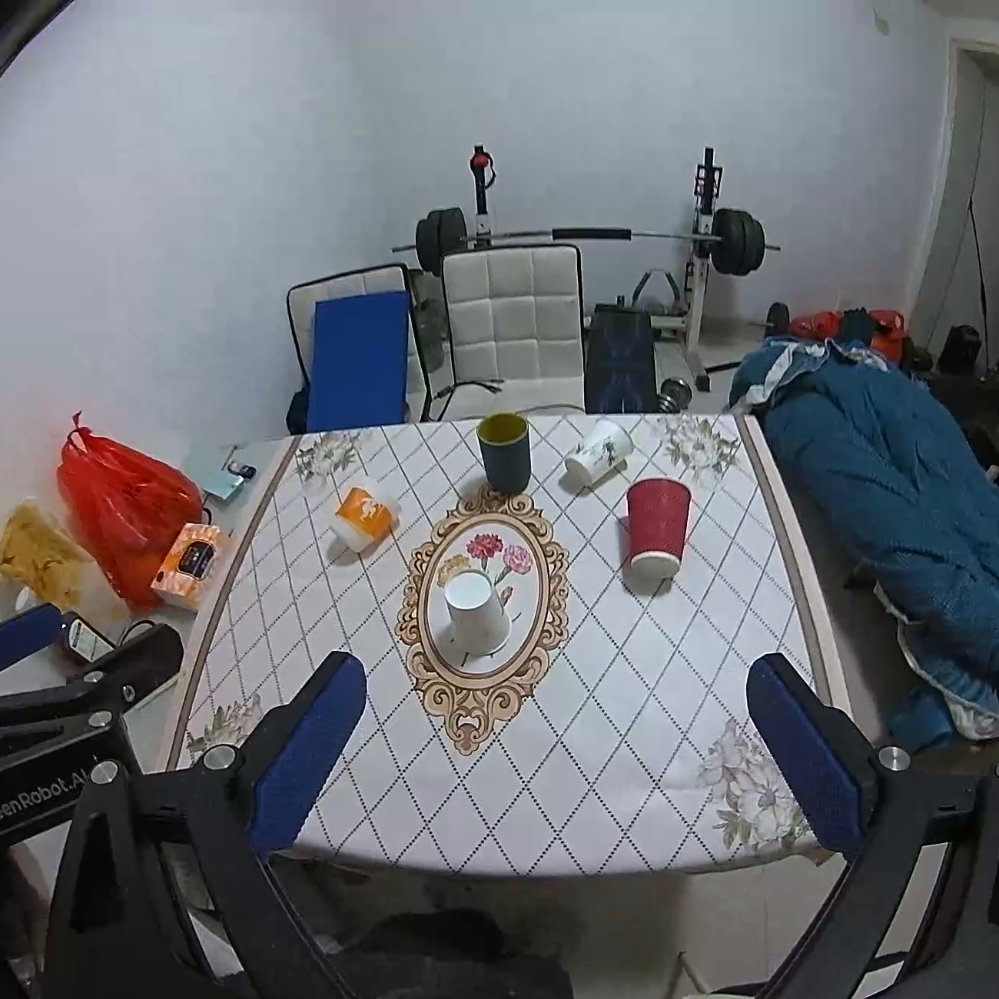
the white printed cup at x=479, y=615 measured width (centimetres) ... 5.9
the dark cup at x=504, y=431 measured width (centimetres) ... 6.5
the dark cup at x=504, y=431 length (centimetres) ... 11.6
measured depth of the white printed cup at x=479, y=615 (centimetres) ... 48.3
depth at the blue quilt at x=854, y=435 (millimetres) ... 1302
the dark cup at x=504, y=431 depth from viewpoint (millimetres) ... 652
